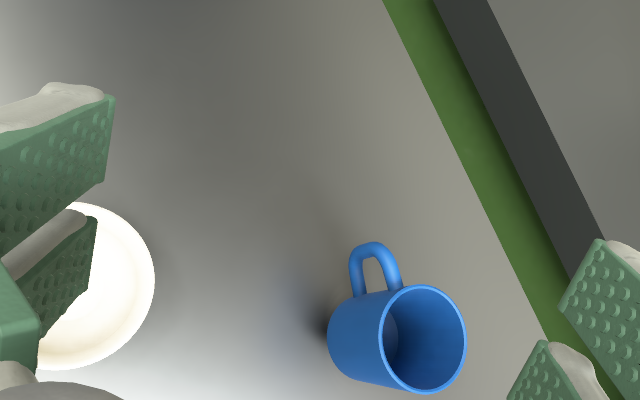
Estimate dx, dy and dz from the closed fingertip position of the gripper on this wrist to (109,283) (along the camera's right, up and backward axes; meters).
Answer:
(-0.146, -0.042, -0.232)

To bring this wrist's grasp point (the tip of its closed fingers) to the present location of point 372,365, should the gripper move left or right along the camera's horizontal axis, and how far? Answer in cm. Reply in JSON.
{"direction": "right", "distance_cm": 3.1}

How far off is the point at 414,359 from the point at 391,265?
0.289 feet

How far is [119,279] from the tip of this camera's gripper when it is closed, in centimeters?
27.3

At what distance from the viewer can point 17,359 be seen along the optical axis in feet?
0.159

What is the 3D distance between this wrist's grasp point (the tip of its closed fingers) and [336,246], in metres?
0.344

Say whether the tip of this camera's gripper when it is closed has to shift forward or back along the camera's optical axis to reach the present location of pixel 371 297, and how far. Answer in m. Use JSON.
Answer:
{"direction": "forward", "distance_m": 0.247}

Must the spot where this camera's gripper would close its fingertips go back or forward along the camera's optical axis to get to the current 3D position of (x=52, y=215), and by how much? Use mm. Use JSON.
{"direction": "back", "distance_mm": 28}

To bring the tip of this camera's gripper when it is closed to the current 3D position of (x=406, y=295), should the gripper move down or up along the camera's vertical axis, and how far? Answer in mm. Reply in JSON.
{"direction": "down", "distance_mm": 55}

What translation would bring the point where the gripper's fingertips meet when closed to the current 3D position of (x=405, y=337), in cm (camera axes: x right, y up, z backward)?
(6.5, -9.4, -29.2)

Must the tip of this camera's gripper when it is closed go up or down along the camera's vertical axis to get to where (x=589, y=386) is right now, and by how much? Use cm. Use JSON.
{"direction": "down", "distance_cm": 2.7}

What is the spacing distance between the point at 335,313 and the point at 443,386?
0.099 meters

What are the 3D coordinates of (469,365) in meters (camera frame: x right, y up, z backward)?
(0.142, -0.157, -0.502)

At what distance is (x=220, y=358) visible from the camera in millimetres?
408

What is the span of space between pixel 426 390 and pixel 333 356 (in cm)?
8.3

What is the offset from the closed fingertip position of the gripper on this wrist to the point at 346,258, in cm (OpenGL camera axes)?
(2.1, -3.7, -34.5)

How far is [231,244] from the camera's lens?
432 millimetres

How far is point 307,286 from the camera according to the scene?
451 millimetres

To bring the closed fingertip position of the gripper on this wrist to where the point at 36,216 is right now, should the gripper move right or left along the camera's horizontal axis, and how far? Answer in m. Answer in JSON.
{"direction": "left", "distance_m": 0.053}

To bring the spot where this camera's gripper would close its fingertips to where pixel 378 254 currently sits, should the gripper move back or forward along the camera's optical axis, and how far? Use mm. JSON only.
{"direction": "forward", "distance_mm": 237}
